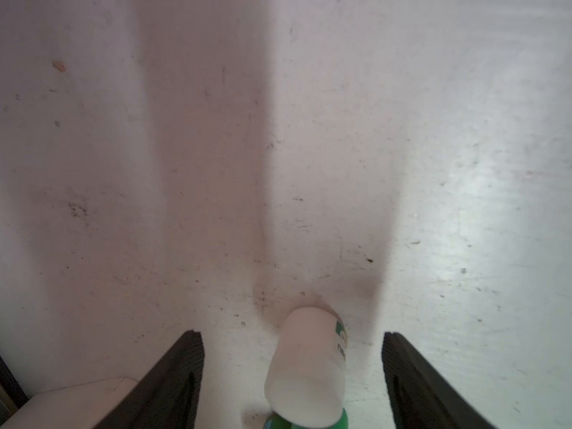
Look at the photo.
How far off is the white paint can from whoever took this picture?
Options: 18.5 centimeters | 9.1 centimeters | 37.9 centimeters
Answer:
9.1 centimeters
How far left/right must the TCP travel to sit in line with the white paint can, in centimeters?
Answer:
0.3 centimeters to the right.
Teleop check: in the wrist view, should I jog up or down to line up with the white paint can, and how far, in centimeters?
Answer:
0.4 centimeters down.
